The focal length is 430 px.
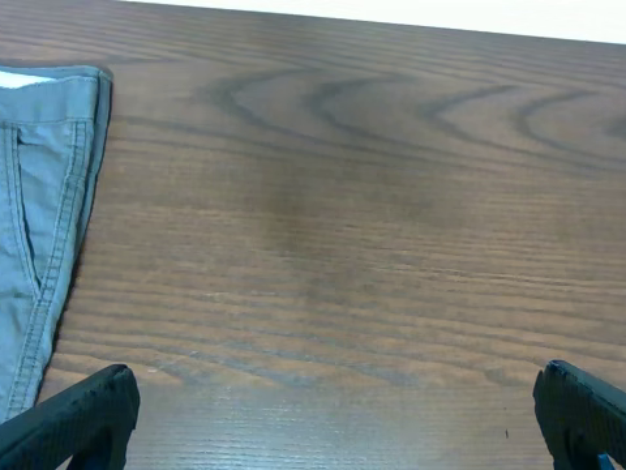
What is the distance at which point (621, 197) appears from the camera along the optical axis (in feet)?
1.277

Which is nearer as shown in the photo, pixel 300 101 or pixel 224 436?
pixel 224 436

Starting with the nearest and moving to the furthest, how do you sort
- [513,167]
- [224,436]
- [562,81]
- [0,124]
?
[224,436], [0,124], [513,167], [562,81]

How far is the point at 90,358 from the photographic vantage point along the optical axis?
1.091 feet

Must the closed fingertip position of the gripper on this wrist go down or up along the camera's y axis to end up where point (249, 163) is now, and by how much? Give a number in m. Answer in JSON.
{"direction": "up", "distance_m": 0.097}

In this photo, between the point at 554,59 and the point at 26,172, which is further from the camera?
the point at 554,59

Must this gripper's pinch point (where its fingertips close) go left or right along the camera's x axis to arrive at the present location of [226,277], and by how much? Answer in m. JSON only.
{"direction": "left", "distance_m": 0.076}

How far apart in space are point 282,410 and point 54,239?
0.717ft

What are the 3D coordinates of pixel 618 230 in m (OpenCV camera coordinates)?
(0.288, -0.004, 0.380)

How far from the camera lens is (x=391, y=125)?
0.400m

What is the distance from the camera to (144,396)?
32.6 cm

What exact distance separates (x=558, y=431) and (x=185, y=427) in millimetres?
298

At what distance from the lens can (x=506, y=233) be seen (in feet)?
1.229

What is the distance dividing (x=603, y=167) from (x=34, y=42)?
1.829 ft

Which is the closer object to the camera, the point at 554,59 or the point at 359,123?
the point at 359,123

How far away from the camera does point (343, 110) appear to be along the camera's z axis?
40.3cm

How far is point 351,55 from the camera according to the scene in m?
0.420

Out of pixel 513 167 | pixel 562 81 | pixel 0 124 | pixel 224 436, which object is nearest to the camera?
pixel 224 436

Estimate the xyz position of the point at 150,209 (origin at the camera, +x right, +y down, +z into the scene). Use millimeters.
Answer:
(-137, -22, 368)

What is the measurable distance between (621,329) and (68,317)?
462mm

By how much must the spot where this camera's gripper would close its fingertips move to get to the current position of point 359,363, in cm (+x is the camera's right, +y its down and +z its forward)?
(3.3, 6.9, 24.3)

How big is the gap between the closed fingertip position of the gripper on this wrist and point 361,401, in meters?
0.257

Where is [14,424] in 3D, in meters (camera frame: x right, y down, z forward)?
(-0.047, 0.030, 0.069)

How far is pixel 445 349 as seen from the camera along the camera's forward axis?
344 mm

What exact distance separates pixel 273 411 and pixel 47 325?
180 mm

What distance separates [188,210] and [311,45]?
20.5 cm

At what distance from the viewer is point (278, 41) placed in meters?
0.422
